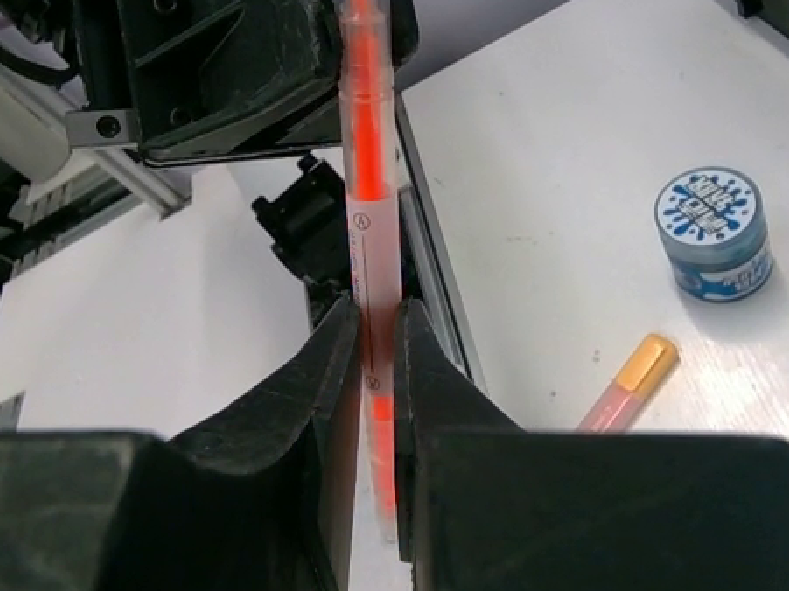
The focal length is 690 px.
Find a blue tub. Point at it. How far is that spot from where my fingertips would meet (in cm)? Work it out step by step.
Where the fingertips would meet: at (379, 312), depth ≈ 14.9 cm
Blue tub: at (712, 229), depth ≈ 42.0 cm
Ahead = object depth - fingertip depth = 42.0 - 14.9 = 27.1 cm
Right of the fingertips ≈ 19.4 cm
Down from the fingertips ≈ -1.6 cm
Distance = sqrt(ahead^2 + right^2 + down^2) = sqrt(27.1^2 + 19.4^2 + (-1.6)^2) = 33.4 cm
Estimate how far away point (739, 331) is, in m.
0.447
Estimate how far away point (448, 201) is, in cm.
63.9
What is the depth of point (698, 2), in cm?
63.7
